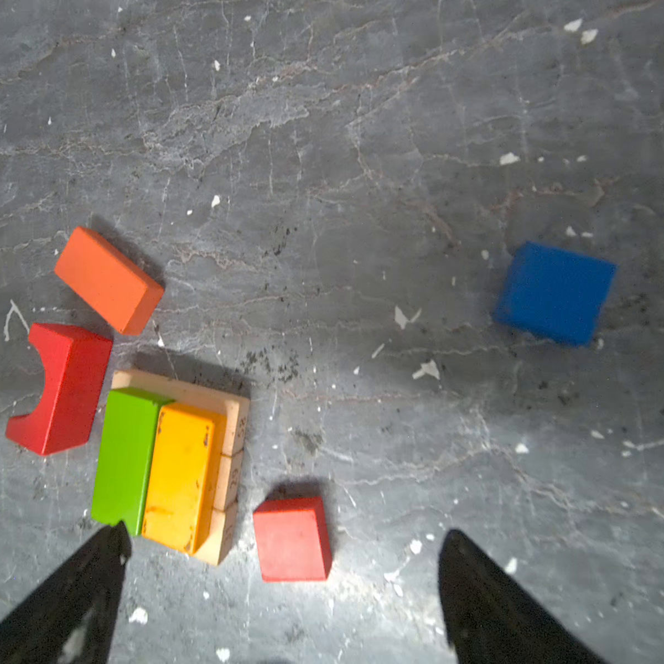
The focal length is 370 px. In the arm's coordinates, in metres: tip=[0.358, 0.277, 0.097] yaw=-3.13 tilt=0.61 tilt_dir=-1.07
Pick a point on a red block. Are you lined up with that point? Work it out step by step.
Red block: pixel (288, 522)
Going straight down, the gripper lands at: (335, 459)
Gap right in the picture ≈ -0.019 m
Gap up in the picture ≈ -0.024 m
Picture right, in the arm's axes = (cos(yaw), sin(yaw)) = (cos(-3.13), sin(-3.13)) = (-1.000, -0.012)
Picture up, in the arm's axes = (-sin(yaw), cos(yaw)) = (0.012, -1.000)
Move = gap right × picture right + gap up × picture up = -0.019 × (-1.000, -0.012) + (-0.024) × (0.012, -1.000) = (0.019, 0.024) m
Target = tip + move = (0.358, 0.277) + (0.019, 0.024) = (0.377, 0.301) m
Length of the move = √(0.019² + 0.024²) = 0.031 m
Lined up (within 0.02 m)? 0.031 ≥ 0.02, so no
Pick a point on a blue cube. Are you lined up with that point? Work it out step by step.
Blue cube: pixel (556, 284)
Going straight down, the gripper lands at: (335, 459)
Gap right in the picture ≈ 0.087 m
Gap up in the picture ≈ 0.070 m
Picture right, in the arm's axes = (cos(yaw), sin(yaw)) = (cos(-3.13), sin(-3.13)) = (-1.000, -0.012)
Picture up, in the arm's axes = (-sin(yaw), cos(yaw)) = (0.012, -1.000)
Move = gap right × picture right + gap up × picture up = 0.087 × (-1.000, -0.012) + 0.070 × (0.012, -1.000) = (-0.086, -0.071) m
Target = tip + move = (0.358, 0.277) + (-0.086, -0.071) = (0.272, 0.206) m
Length of the move = √((-0.086)² + (-0.071)²) = 0.112 m
Lined up (within 0.02 m)? 0.112 ≥ 0.02, so no
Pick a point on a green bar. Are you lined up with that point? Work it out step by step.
Green bar: pixel (133, 406)
Going straight down, the gripper lands at: (335, 459)
Gap right in the picture ≈ -0.092 m
Gap up in the picture ≈ 0.023 m
Picture right, in the arm's axes = (cos(yaw), sin(yaw)) = (cos(-3.13), sin(-3.13)) = (-1.000, -0.012)
Picture up, in the arm's axes = (-sin(yaw), cos(yaw)) = (0.012, -1.000)
Move = gap right × picture right + gap up × picture up = -0.092 × (-1.000, -0.012) + 0.023 × (0.012, -1.000) = (0.092, -0.022) m
Target = tip + move = (0.358, 0.277) + (0.092, -0.022) = (0.450, 0.255) m
Length of the move = √(0.092² + (-0.022)²) = 0.095 m
Lined up (within 0.02 m)? 0.095 ≥ 0.02, so no
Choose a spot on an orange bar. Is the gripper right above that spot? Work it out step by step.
Orange bar: pixel (107, 280)
Going straight down, the gripper lands at: (335, 459)
Gap right in the picture ≈ -0.118 m
Gap up in the picture ≈ 0.084 m
Picture right, in the arm's axes = (cos(yaw), sin(yaw)) = (cos(-3.13), sin(-3.13)) = (-1.000, -0.012)
Picture up, in the arm's axes = (-sin(yaw), cos(yaw)) = (0.012, -1.000)
Move = gap right × picture right + gap up × picture up = -0.118 × (-1.000, -0.012) + 0.084 × (0.012, -1.000) = (0.119, -0.083) m
Target = tip + move = (0.358, 0.277) + (0.119, -0.083) = (0.477, 0.194) m
Length of the move = √(0.119² + (-0.083)²) = 0.145 m
Lined up (within 0.02 m)? 0.145 ≥ 0.02, so no
